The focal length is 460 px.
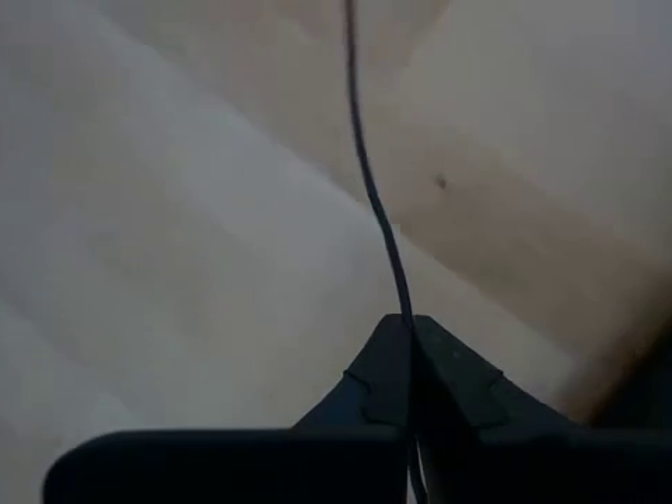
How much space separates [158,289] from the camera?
18.8 centimetres

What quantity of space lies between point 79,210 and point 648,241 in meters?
0.22

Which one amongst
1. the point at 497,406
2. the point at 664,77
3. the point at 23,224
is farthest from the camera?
the point at 23,224

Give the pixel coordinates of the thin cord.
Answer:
(405,311)

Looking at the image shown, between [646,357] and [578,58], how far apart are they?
0.11m

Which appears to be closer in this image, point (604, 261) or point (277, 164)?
point (604, 261)

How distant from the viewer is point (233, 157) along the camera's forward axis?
180 mm

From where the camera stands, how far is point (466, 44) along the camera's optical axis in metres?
0.16

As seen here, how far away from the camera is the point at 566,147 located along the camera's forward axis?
0.503 feet

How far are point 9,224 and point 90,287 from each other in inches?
1.81

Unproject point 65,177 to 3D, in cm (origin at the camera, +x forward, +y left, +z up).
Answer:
(19.6, 11.1, 3.1)

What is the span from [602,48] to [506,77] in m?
0.03

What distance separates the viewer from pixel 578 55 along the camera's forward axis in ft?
0.50

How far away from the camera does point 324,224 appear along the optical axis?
17.2 centimetres

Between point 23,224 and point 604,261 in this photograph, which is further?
point 23,224

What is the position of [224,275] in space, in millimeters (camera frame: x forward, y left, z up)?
(182, 43, -9)

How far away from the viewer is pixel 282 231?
176 millimetres

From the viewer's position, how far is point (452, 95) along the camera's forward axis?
0.530 ft
